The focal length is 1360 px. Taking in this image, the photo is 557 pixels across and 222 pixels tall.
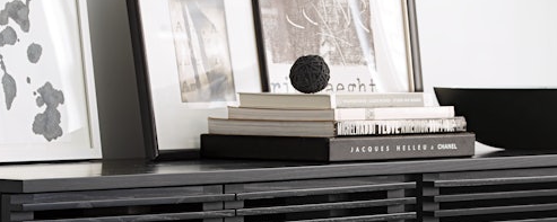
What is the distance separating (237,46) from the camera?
2.37 meters

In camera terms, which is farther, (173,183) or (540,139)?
(540,139)

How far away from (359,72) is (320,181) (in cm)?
59

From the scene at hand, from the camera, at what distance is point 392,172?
210 centimetres

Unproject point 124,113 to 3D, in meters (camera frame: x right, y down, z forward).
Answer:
(-0.26, 0.00, 2.35)

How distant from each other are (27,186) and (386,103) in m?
0.70

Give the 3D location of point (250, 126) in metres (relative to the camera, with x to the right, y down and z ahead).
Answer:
(-0.05, 0.03, 2.19)

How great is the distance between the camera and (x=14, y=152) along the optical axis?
210 cm

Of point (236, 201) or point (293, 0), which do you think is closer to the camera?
point (236, 201)

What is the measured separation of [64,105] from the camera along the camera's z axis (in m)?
2.17

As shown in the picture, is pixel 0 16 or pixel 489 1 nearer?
pixel 0 16

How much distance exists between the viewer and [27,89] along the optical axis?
6.99ft

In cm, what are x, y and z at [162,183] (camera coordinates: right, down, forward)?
(-16, 10, 184)

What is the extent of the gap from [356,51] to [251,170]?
70 centimetres

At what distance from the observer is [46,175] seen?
5.91ft

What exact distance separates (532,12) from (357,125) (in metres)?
1.08

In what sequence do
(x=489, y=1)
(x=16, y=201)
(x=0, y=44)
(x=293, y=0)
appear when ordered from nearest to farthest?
(x=16, y=201)
(x=0, y=44)
(x=293, y=0)
(x=489, y=1)

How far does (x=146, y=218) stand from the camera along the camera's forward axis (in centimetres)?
182

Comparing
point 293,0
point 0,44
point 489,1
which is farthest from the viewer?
point 489,1

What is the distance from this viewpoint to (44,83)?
2152 millimetres

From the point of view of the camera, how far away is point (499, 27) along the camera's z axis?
3.00 m

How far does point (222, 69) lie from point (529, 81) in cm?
97

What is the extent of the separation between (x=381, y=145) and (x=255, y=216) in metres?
0.27
